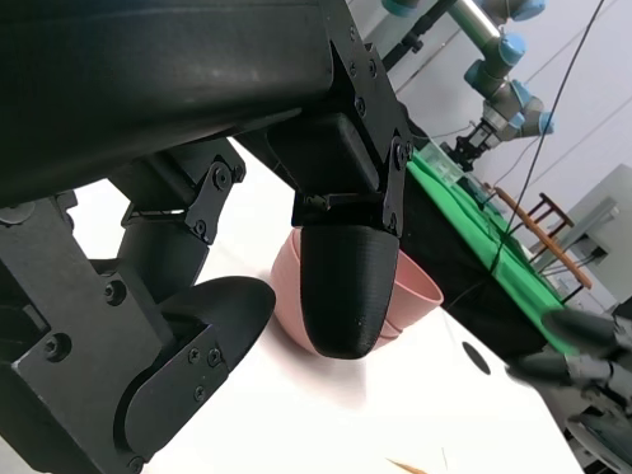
Estimate the real-world distance between point (421, 186) and point (497, 201).
A: 0.3 meters
B: 0.9 meters
C: 0.5 meters
D: 1.5 meters
=> B
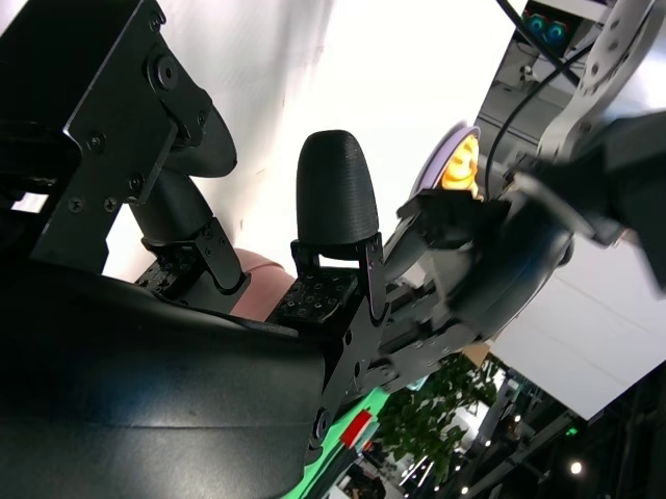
Estimate the real-world distance between point (414, 123) and point (587, 368).
A: 4.7 meters
B: 10.1 meters
C: 2.2 meters
=> C
